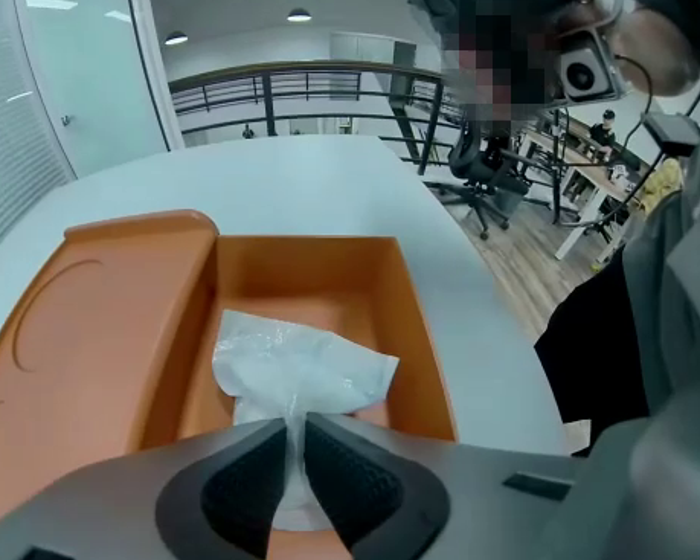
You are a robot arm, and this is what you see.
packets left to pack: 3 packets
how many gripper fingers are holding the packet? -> two
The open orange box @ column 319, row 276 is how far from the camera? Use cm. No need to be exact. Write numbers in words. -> sixteen centimetres
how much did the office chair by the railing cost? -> i can't tell what the chair cost from a photo.
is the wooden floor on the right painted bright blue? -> no, the floor is a light brownish wood color.
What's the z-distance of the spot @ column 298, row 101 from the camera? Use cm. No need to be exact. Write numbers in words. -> two hundred sixty centimetres
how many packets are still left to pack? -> there are 3 packets left to pack.
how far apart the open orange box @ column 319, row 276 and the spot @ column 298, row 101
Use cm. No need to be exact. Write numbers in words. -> three hundred forty-six centimetres
